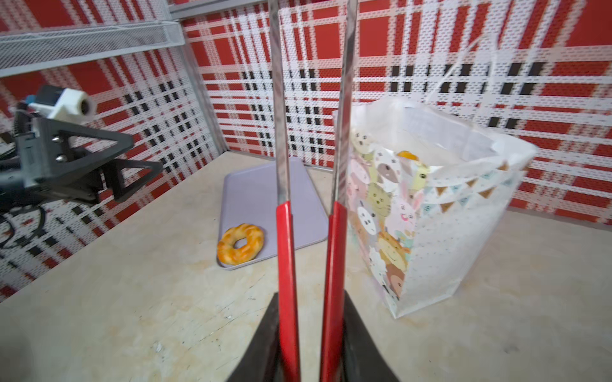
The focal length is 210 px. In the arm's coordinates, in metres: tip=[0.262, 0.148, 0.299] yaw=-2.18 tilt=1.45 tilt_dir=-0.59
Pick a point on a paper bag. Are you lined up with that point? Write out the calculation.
Paper bag: at (431, 212)
Going straight down, the gripper lands at: (307, 308)
Offset right in the picture ≈ 0.125 m
Offset up in the picture ≈ 0.124 m
Picture right, in the arm's axes = (cos(yaw), sin(yaw)) = (cos(-2.18), sin(-2.18)) = (-0.572, -0.820)
Picture up, in the arm's axes = (-sin(yaw), cos(yaw)) = (0.820, -0.572)
Move = offset right × picture right + offset up × picture up = 0.125 × (-0.572, -0.820) + 0.124 × (0.820, -0.572) = (0.030, -0.173) m
New position = tip + move = (0.262, 0.148) + (0.030, -0.173) = (0.292, -0.025) m
Length of the move = √(0.030² + (-0.173)²) = 0.176 m
Lined up (within 0.02 m)? 0.176 ≥ 0.02, so no
